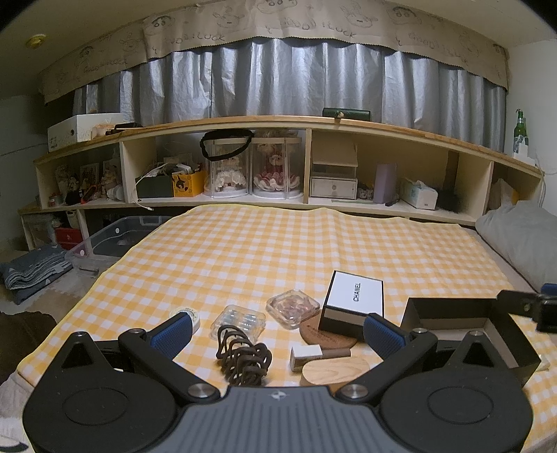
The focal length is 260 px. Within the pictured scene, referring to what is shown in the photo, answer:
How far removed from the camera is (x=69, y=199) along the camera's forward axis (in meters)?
0.944

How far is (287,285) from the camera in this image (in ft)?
1.660

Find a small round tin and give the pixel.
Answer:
[193, 315]

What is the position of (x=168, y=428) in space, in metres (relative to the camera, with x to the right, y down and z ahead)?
(-0.024, 0.038, 0.044)

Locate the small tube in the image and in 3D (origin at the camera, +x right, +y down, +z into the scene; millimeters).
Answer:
(319,354), at (55, 131, 322)

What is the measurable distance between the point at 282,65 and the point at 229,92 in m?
0.266

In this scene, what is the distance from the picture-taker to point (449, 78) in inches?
30.91

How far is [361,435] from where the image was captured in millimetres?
44

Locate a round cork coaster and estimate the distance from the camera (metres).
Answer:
[324,336], 0.383 metres

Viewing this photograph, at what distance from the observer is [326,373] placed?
11.70 inches

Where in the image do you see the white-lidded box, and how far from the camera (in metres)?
(355, 298), 0.394 metres

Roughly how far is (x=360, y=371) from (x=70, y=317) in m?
0.490

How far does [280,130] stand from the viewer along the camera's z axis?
31.94 inches

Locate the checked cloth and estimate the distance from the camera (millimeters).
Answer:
(279,251), 610 millimeters

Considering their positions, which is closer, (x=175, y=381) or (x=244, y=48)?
(x=175, y=381)

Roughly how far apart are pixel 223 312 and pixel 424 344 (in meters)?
0.363

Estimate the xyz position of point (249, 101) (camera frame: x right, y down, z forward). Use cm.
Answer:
(-11.9, -64.2, 95.0)

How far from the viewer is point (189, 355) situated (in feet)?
1.105

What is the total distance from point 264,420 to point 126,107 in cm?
144.9

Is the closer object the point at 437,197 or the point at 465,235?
the point at 465,235

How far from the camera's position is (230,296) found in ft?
1.531
